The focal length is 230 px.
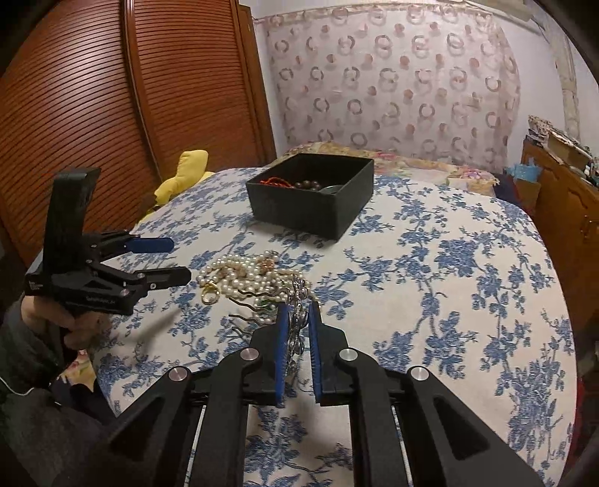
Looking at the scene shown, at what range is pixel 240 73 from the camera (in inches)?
40.11

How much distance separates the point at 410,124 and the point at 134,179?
2.029 meters

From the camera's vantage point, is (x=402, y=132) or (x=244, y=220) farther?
(x=402, y=132)

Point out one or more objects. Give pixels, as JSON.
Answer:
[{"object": "louvred wooden door", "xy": [94, 94]}]

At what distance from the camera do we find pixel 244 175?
0.482m

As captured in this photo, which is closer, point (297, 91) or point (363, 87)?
point (363, 87)

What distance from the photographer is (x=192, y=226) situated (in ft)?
1.101

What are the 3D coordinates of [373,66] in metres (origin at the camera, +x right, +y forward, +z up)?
(0.634, 1.405, 1.585)

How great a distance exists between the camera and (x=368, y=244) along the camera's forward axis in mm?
243

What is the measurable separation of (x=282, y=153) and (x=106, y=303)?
8.155 feet

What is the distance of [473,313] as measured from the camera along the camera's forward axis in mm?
152

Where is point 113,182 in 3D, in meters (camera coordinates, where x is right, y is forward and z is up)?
(-0.717, 0.654, 0.272)

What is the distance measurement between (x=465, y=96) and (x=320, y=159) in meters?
1.945

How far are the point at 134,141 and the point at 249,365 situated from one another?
1.019 meters

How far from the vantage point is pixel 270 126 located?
208.6 centimetres

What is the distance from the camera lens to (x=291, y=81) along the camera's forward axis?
1793mm

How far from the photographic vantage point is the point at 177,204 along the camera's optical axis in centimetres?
42.8

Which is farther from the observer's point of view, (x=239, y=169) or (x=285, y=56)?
(x=285, y=56)
